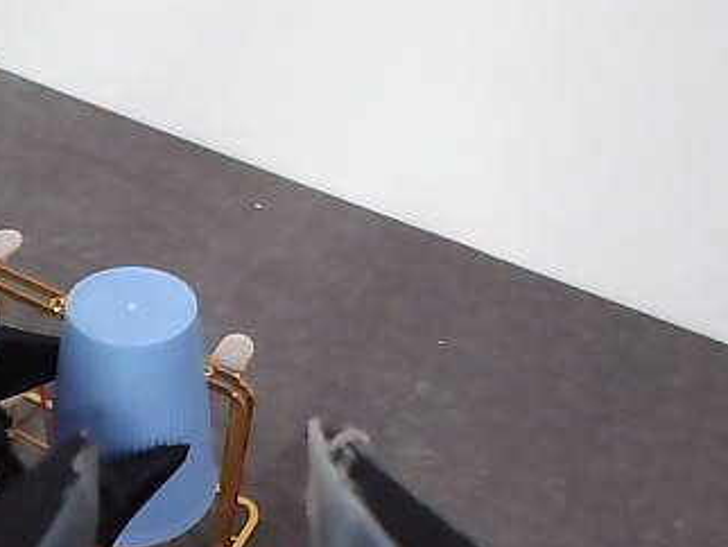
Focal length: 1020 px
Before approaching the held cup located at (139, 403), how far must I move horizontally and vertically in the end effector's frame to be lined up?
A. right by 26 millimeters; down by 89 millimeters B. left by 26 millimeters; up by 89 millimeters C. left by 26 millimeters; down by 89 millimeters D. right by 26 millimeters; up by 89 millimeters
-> C.
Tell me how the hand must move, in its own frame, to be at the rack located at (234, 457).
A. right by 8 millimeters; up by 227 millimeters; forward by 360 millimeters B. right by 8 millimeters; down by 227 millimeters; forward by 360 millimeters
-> B.
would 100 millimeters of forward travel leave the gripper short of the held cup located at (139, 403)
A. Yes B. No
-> A.
